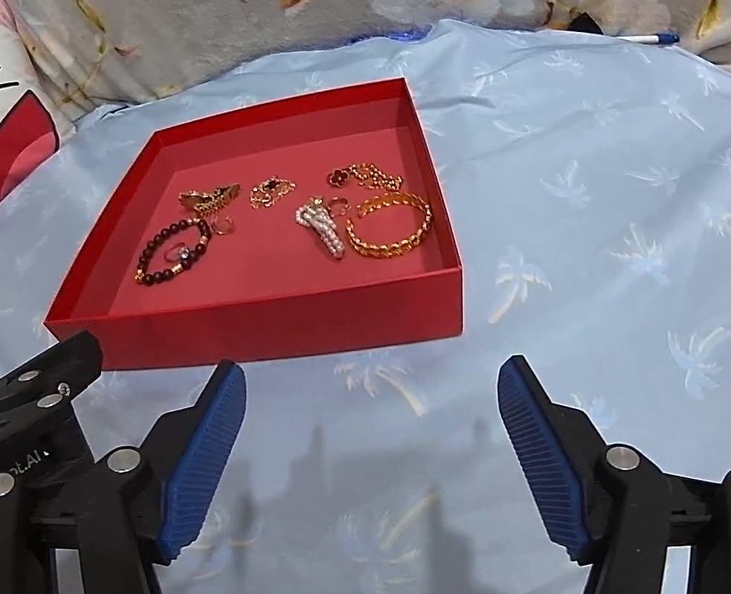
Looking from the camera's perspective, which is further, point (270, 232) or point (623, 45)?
point (623, 45)

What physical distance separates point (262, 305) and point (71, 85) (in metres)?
0.618

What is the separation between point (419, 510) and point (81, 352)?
0.486ft

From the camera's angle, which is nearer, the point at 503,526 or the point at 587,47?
the point at 503,526

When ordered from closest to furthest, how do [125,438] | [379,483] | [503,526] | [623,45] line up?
[503,526] → [379,483] → [125,438] → [623,45]

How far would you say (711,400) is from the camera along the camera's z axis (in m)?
0.181

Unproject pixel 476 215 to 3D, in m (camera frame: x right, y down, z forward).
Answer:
(0.076, -0.054, 0.304)

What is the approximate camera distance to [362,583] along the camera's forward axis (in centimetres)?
16.5

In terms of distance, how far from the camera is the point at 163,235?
341 millimetres

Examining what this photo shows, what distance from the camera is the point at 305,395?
234 millimetres

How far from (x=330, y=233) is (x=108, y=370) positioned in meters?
0.172

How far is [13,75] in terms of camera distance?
0.448 metres

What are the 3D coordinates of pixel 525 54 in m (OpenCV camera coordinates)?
(0.166, -0.247, 0.407)

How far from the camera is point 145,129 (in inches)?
18.88

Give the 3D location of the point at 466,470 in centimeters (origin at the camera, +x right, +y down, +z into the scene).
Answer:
(4.4, 7.8, 19.2)

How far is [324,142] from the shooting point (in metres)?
0.402

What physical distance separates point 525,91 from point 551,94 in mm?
25

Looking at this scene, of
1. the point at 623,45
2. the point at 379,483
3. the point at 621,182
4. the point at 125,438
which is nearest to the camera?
the point at 379,483

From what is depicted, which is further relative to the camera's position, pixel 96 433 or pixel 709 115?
pixel 709 115

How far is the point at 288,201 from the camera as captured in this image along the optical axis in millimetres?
351

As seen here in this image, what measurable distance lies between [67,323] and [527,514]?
10.14 inches

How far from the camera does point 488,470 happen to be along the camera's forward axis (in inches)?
7.48
